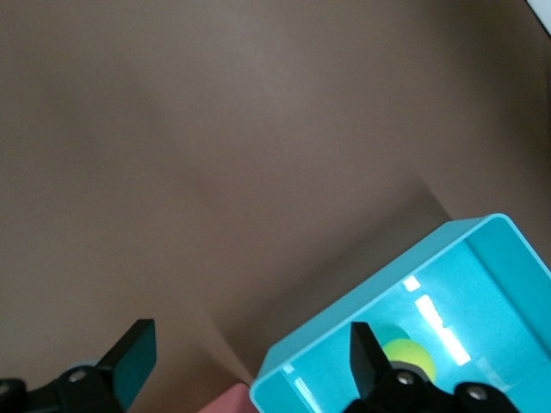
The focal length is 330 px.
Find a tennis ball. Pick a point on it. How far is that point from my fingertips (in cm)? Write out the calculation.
Where the fingertips would meet: at (255, 329), depth ≈ 16.4 cm
Tennis ball: at (405, 350), depth ≈ 40.4 cm
Forward = object depth - fingertip depth = 40.4 - 16.4 = 24.0 cm
Right of the fingertips ≈ 16.6 cm
Down from the fingertips ≈ 11.5 cm
Straight-line distance = √(forward² + right² + down²) = √(24.0² + 16.6² + 11.5²) = 31.4 cm
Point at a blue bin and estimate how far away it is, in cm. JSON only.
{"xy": [467, 292], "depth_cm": 42.7}
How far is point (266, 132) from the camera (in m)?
0.436
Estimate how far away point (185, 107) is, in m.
0.440
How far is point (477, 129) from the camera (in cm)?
42.5
